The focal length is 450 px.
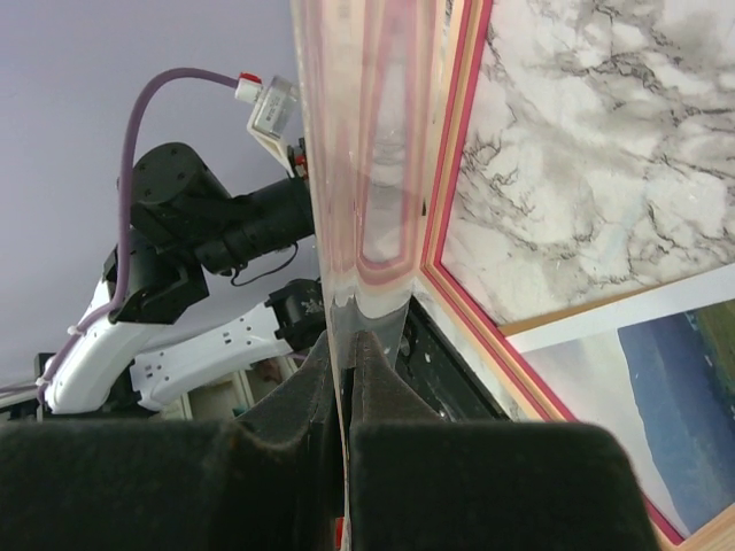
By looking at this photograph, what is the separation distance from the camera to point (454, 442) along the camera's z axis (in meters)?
0.032

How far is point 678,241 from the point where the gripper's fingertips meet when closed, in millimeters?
198

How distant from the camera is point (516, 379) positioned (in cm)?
37.3

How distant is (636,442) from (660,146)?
18.6cm

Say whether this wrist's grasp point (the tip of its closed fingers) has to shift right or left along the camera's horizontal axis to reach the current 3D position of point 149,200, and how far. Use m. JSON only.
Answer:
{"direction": "left", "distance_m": 0.159}

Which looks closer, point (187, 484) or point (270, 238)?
point (187, 484)

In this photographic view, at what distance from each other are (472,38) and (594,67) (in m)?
0.109

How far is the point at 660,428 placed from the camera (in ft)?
0.890

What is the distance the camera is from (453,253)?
0.447 meters

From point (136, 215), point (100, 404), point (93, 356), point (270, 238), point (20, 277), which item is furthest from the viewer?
point (20, 277)

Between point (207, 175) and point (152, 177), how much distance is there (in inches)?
1.59

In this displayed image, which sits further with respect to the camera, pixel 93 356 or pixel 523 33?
pixel 93 356

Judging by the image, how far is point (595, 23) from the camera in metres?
0.253

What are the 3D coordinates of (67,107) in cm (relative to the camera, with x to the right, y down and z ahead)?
(-39.9, -22.5, 58.6)

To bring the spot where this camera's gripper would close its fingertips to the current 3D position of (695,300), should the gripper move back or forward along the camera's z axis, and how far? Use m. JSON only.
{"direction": "forward", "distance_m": 0.085}

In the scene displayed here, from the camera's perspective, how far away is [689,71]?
0.216 metres

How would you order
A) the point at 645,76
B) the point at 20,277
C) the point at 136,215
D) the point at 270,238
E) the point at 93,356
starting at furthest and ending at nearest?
the point at 20,277 → the point at 93,356 → the point at 270,238 → the point at 136,215 → the point at 645,76

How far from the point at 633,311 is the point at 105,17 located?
65.5 centimetres

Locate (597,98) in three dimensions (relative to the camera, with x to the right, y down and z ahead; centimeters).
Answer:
(13.4, -10.6, 26.3)

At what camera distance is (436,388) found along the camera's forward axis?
0.554 metres

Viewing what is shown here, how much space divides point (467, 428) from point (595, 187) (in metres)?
0.288

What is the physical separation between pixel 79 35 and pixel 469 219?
0.529m

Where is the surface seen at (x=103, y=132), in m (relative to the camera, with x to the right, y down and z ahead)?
(-0.372, -0.203, 0.623)

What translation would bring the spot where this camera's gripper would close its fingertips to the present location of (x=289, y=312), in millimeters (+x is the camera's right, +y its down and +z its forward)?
(-96, 25, 424)

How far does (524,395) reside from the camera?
35.9cm

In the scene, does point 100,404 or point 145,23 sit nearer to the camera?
point 100,404

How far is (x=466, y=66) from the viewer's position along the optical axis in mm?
348
